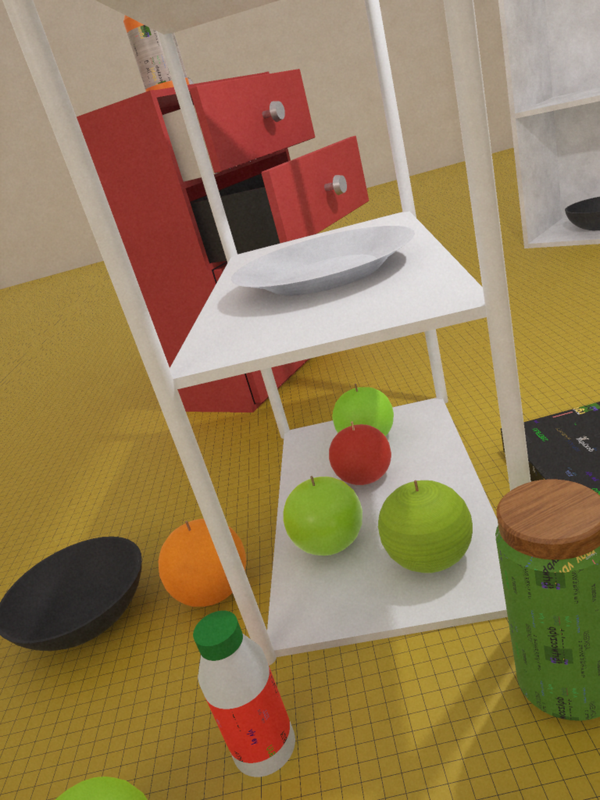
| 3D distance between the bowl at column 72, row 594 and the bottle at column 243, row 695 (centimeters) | 33.4 |
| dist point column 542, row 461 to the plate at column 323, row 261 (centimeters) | 29.4 |
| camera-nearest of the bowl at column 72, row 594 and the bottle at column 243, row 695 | bottle |
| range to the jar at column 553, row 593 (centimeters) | 36.1 |
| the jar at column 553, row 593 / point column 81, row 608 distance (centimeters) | 47.8 |
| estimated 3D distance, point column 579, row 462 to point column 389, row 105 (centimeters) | 43.5 |
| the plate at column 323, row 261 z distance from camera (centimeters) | 60.0 |
